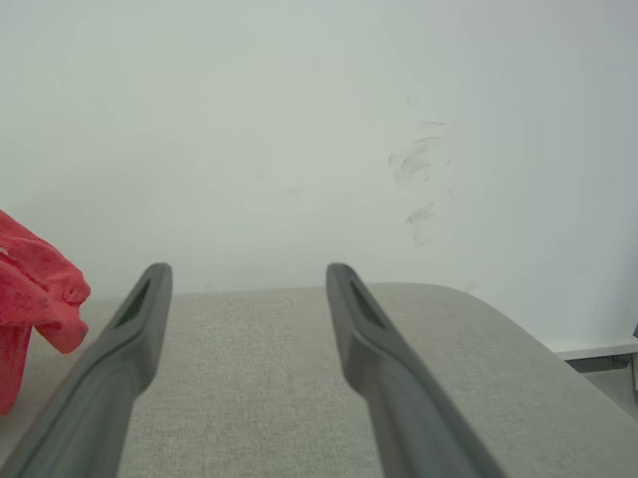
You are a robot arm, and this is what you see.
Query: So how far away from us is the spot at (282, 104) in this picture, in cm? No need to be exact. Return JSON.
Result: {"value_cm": 56}
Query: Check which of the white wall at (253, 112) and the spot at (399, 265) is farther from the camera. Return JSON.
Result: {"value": "spot at (399, 265)"}
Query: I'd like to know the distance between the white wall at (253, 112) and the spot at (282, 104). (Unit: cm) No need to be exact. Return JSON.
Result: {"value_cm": 4}
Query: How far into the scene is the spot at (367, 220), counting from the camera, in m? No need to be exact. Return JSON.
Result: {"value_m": 0.66}
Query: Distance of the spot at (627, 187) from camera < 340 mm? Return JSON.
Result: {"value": false}
